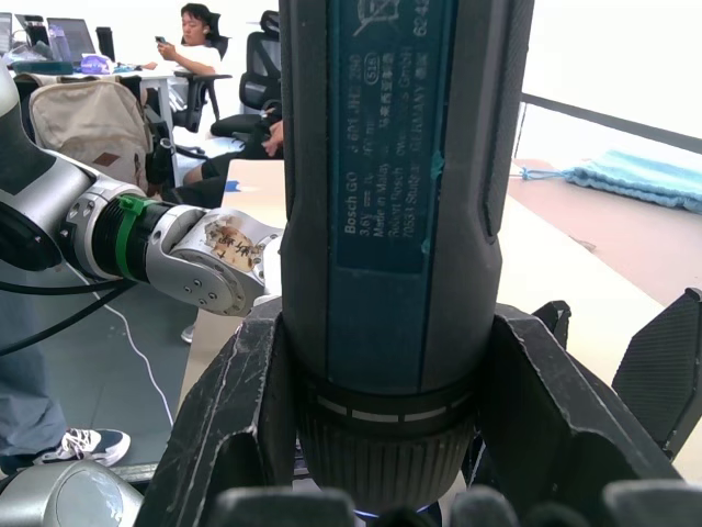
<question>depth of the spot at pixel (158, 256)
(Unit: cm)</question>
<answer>24.4 cm.</answer>
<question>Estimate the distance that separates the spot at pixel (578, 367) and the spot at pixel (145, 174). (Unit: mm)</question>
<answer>1366 mm.</answer>
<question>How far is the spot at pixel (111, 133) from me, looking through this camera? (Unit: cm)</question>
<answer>113.2 cm.</answer>
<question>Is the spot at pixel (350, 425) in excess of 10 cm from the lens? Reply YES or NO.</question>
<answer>NO.</answer>
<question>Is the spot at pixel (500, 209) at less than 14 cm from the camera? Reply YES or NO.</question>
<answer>YES.</answer>
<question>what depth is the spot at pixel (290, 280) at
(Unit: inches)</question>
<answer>2.8 in.</answer>
